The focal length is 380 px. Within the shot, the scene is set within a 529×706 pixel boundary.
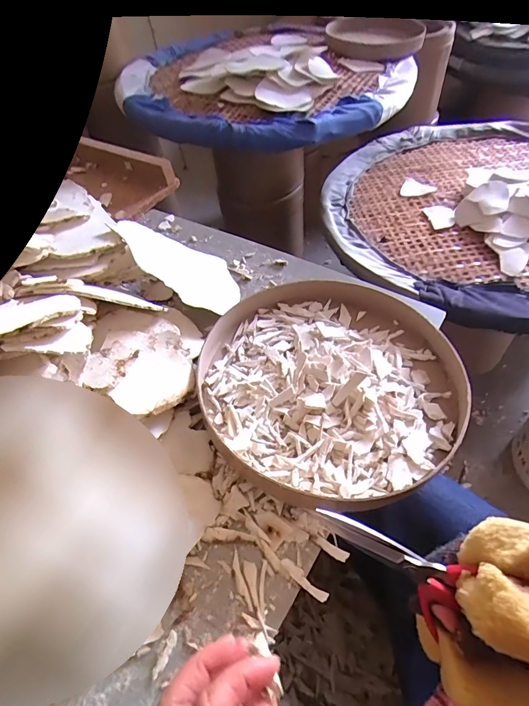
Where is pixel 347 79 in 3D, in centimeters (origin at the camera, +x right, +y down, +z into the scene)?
(22.4, -74.2, 104.2)

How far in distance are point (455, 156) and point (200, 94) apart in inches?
29.07

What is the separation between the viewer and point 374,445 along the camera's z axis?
40.0cm

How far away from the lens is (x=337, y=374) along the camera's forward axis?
0.454 metres

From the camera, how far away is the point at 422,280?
2.712 feet

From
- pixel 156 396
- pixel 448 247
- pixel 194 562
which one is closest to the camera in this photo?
pixel 194 562

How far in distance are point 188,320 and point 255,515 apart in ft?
0.919

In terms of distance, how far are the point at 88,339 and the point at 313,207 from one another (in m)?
1.306

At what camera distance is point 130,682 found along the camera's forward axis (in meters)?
0.313

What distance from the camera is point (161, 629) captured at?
0.331 m

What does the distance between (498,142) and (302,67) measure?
57.0 centimetres

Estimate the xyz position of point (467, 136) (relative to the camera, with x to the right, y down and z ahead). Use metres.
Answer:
(0.587, -0.626, 1.109)

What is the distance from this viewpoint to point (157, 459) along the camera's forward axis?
1.288 feet

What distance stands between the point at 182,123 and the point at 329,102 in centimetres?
39.9

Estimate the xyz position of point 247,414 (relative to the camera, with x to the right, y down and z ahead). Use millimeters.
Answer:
(-20, 70, 435)

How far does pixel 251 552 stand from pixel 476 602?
0.198 m

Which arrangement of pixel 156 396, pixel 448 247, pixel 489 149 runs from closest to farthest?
pixel 156 396 → pixel 448 247 → pixel 489 149

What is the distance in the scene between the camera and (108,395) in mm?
396

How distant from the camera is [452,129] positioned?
3.577 ft

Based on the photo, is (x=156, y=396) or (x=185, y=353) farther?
(x=185, y=353)

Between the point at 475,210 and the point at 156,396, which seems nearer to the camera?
the point at 156,396

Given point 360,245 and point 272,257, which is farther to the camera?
point 360,245

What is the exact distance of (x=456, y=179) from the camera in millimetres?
1008
